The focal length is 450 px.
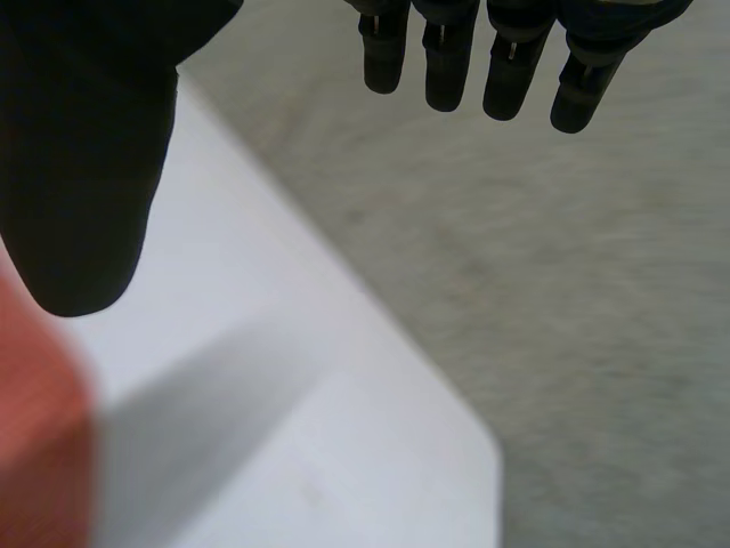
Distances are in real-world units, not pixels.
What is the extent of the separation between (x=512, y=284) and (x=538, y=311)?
0.055 metres

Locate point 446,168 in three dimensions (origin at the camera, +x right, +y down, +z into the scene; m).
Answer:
(0.126, -0.150, 0.661)

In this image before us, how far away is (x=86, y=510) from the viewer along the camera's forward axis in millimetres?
268

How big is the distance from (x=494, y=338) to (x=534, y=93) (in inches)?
14.16

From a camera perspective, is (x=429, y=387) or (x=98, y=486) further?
(x=429, y=387)

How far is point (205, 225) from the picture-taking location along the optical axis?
571mm

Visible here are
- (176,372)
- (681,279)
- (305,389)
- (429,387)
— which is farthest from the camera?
(429,387)

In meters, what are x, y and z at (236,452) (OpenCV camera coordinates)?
(-0.103, 0.152, 0.372)

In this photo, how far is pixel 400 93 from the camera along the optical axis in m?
0.652

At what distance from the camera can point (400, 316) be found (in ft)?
2.409

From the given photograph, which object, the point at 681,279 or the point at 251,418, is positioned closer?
the point at 251,418

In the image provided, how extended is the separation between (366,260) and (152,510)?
0.490 meters

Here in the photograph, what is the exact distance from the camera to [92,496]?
0.276 meters

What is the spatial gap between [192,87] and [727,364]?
0.908 meters

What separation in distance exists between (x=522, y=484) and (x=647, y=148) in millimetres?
549

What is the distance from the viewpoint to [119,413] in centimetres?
32.2

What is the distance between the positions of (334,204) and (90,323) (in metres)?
0.432

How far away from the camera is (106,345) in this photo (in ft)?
1.152

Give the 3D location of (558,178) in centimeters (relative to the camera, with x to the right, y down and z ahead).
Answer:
(27.4, -12.7, 62.2)

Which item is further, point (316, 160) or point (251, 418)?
point (316, 160)

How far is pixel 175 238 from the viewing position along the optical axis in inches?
19.88

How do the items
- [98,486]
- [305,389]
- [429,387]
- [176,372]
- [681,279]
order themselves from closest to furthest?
[98,486] → [176,372] → [305,389] → [681,279] → [429,387]

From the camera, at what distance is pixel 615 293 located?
63.6 centimetres
